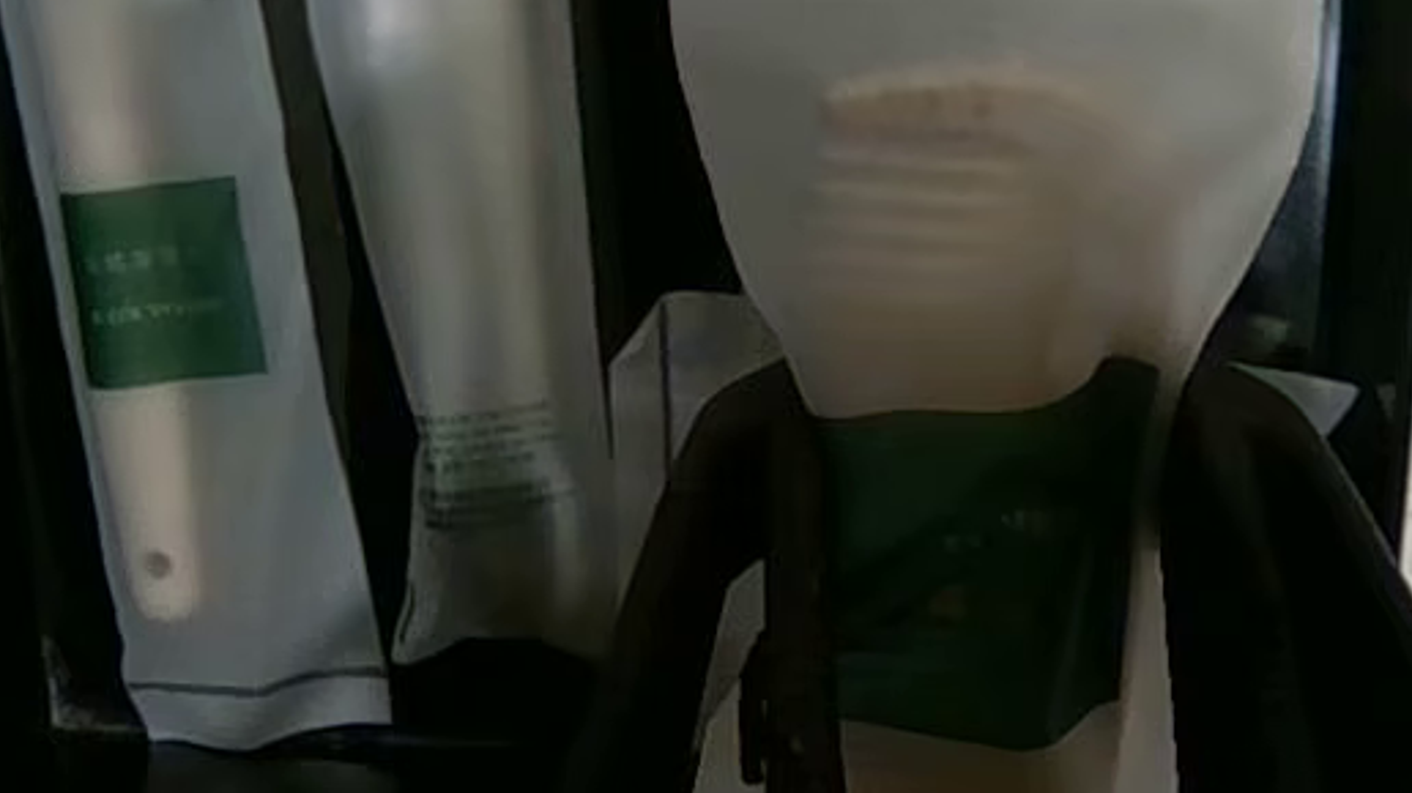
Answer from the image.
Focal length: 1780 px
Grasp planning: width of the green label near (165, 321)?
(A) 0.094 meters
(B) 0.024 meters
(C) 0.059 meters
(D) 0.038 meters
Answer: B
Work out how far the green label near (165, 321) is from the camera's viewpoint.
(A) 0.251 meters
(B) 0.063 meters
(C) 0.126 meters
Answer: A
